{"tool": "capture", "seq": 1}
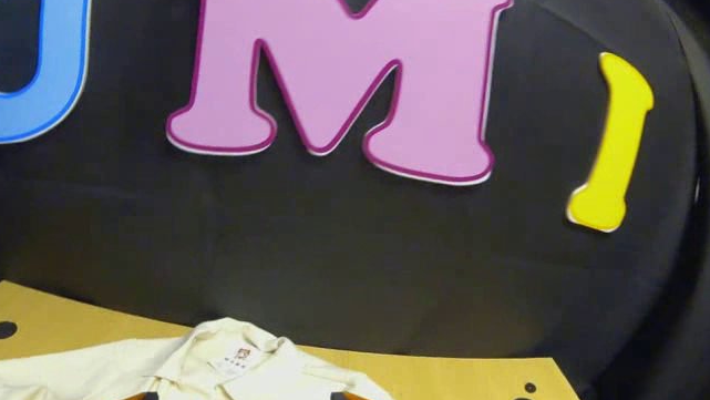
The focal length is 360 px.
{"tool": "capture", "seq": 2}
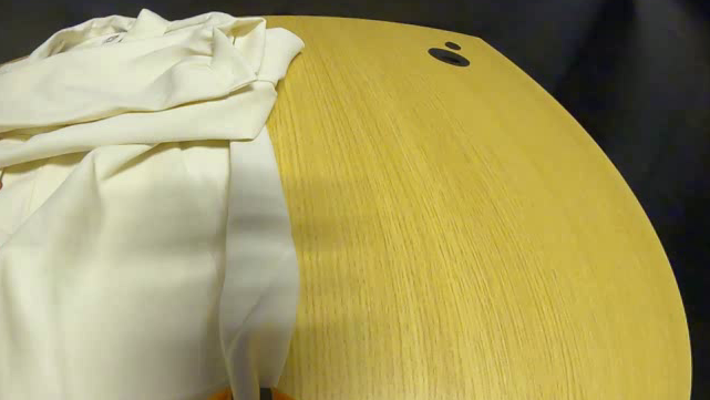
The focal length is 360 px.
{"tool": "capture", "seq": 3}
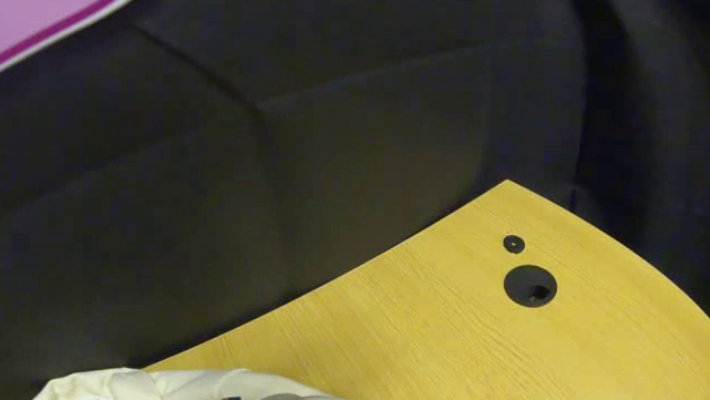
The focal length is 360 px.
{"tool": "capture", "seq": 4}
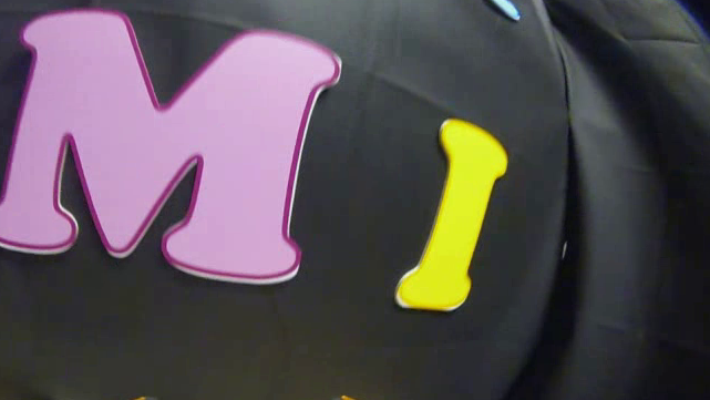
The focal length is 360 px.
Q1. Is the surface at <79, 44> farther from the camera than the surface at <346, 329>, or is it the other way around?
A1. the surface at <346, 329>

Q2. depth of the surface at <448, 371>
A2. ~561 millimeters

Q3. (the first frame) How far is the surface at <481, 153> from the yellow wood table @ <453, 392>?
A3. ~387 millimeters

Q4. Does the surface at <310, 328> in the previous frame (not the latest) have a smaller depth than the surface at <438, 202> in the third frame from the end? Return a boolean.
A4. false

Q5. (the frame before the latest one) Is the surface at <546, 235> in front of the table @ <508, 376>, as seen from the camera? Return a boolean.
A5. false

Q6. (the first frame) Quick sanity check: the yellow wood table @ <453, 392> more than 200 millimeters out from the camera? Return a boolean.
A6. true

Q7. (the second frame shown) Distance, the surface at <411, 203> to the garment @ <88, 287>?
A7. ~200 millimeters

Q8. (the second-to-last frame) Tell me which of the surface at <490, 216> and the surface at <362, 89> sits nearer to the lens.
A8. the surface at <362, 89>

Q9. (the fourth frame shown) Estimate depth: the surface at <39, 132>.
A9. ~247 millimeters

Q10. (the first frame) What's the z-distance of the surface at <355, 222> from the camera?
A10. ~430 millimeters

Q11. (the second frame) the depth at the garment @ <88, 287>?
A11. ~137 millimeters

